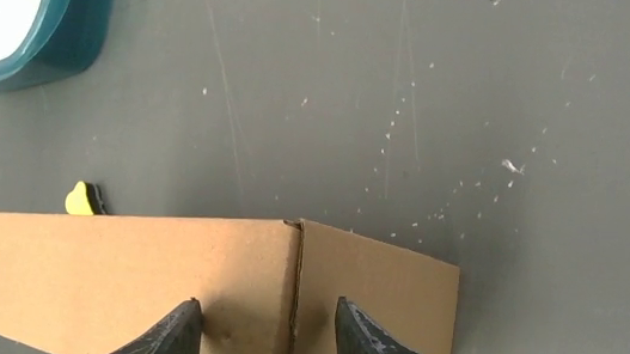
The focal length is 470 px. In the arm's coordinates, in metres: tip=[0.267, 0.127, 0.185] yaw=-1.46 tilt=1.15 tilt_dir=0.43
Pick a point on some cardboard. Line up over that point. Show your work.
Cardboard: pixel (67, 285)
Where the gripper would land: (269, 310)
Error right in the picture ≈ -0.099 m
Error up in the picture ≈ 0.012 m
Picture right, in the arm's axes = (cos(yaw), sin(yaw)) = (cos(-1.46), sin(-1.46)) = (0.111, -0.994)
Picture up, in the arm's axes = (-sin(yaw), cos(yaw)) = (0.994, 0.111)
Move = error right × picture right + error up × picture up = -0.099 × (0.111, -0.994) + 0.012 × (0.994, 0.111) = (0.001, 0.100) m
New position = tip + move = (0.267, 0.127) + (0.001, 0.100) = (0.268, 0.227) m
Length of the move = √(0.001² + 0.100²) = 0.100 m
Lined up before the move (within 0.02 m)? 0.100 ≥ 0.02, so no
